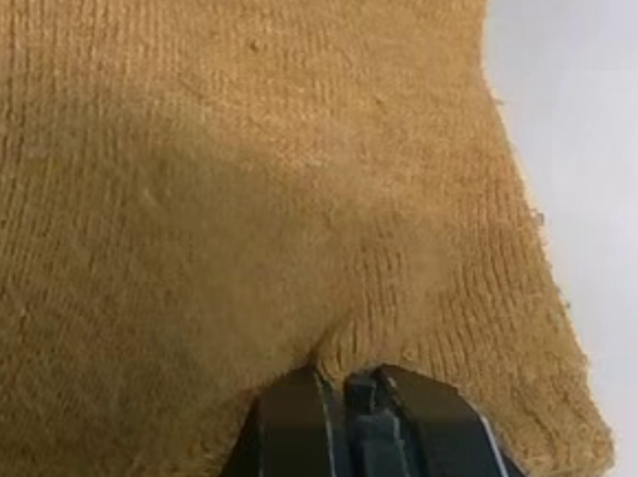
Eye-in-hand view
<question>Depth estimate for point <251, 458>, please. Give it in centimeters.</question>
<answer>7.6 cm.</answer>
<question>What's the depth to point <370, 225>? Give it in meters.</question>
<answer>0.107 m.</answer>
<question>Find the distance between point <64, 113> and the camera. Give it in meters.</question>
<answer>0.082 m.</answer>
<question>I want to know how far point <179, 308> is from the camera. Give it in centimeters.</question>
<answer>8.5 cm.</answer>
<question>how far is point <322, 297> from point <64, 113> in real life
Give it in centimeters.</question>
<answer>3.6 cm.</answer>
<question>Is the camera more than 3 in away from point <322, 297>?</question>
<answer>Yep.</answer>
